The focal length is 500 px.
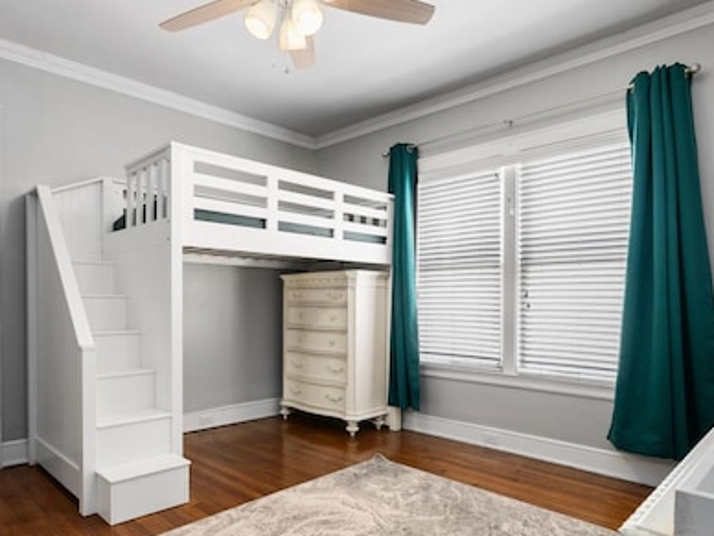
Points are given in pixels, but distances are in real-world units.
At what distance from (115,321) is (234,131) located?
2.08 metres

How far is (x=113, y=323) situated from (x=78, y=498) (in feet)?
3.32

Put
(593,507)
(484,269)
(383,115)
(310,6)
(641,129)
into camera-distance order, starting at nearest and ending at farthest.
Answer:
(310,6) < (593,507) < (641,129) < (484,269) < (383,115)

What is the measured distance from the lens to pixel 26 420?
2934mm

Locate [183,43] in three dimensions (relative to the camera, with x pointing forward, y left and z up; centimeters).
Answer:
(309, 108, 137)

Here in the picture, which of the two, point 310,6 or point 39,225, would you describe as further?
point 39,225

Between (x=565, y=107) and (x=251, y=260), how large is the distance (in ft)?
8.36

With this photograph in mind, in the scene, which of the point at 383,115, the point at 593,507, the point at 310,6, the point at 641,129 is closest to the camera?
the point at 310,6

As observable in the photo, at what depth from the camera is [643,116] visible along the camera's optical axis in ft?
9.88

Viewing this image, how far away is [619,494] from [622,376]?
641 millimetres

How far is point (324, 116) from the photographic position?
173 inches

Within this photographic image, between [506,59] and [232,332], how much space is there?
2.86 meters

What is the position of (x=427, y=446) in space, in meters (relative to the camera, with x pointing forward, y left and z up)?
(3.50, -0.49, -1.28)

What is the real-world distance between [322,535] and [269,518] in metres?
0.30

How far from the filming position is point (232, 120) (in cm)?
425

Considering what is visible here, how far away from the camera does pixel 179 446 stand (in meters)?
2.52

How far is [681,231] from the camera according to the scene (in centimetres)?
284

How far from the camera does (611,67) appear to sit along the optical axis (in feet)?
10.6

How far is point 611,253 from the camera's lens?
10.4 feet

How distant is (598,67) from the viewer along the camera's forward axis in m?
3.28

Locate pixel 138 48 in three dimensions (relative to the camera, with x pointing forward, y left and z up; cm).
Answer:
(314, 139, 137)

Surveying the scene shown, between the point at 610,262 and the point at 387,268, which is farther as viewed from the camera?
the point at 387,268
